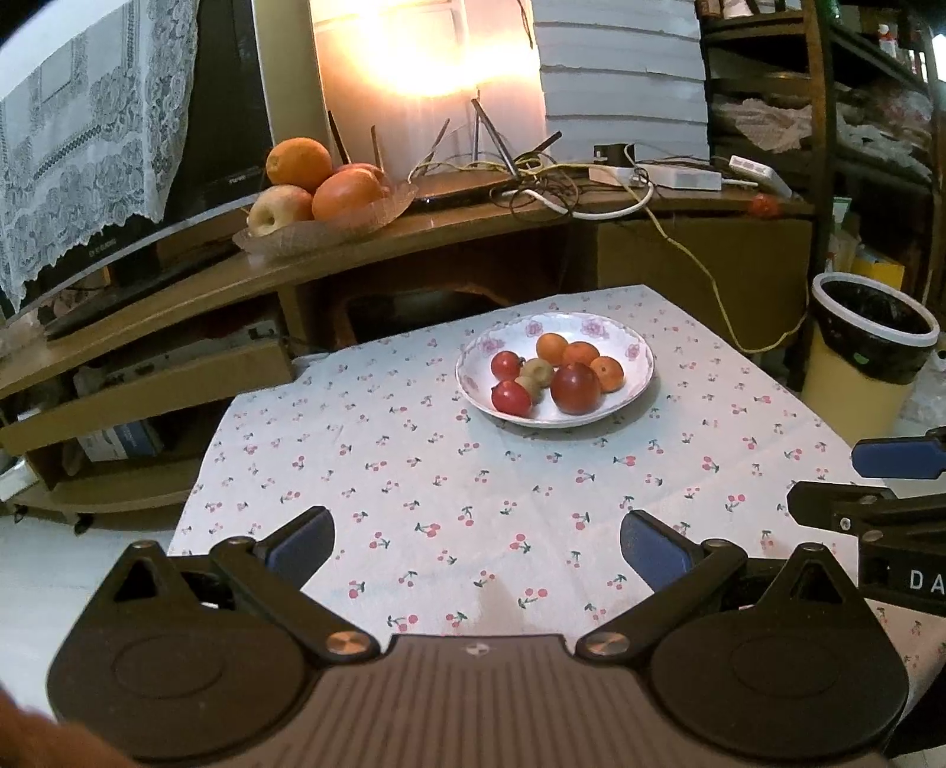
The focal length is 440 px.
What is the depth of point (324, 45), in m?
0.597
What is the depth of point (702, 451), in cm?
31.6
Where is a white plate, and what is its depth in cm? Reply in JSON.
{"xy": [612, 337], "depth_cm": 43.0}
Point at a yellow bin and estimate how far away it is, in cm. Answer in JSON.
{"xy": [842, 377], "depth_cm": 52.3}
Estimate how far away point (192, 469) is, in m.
0.608
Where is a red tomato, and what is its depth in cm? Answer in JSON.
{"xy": [510, 398], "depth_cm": 35.9}
